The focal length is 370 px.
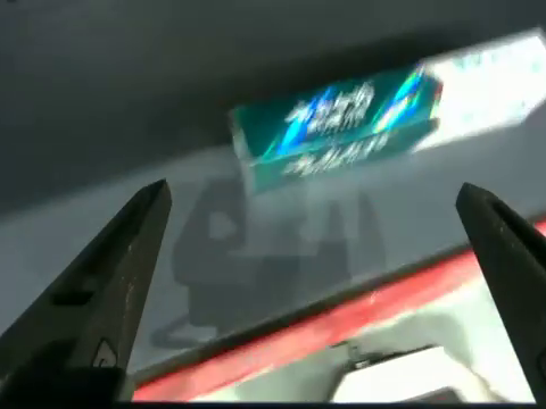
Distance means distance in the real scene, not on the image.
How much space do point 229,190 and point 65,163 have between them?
119 mm

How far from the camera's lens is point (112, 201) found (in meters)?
0.260

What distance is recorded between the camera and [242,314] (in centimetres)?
23.0

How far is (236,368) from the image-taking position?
232 millimetres

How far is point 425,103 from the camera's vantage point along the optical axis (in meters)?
0.230

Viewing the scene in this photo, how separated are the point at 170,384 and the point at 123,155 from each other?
0.158 meters

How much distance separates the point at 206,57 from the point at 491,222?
0.264 meters

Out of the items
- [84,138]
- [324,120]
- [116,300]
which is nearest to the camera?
[116,300]

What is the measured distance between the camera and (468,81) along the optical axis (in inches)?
9.20

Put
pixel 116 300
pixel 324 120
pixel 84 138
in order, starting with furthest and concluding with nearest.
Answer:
pixel 84 138 → pixel 324 120 → pixel 116 300

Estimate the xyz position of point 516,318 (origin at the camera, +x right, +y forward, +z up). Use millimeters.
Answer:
(61, 90, -29)

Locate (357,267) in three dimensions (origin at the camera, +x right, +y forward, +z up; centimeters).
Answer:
(5.6, 24.0, -4.1)

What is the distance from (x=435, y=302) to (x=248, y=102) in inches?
8.01

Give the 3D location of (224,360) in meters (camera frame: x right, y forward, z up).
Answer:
(-0.028, 0.225, -0.094)

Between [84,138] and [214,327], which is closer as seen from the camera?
[214,327]

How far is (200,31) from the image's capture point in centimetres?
31.4

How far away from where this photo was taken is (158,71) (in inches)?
11.79

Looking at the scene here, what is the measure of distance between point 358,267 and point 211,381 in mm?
117

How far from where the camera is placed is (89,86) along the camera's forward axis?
29.5 cm

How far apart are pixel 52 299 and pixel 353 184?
21.3 centimetres

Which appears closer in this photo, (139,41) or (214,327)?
(214,327)

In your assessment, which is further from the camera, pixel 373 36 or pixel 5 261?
pixel 373 36

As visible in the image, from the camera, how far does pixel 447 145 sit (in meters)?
0.274
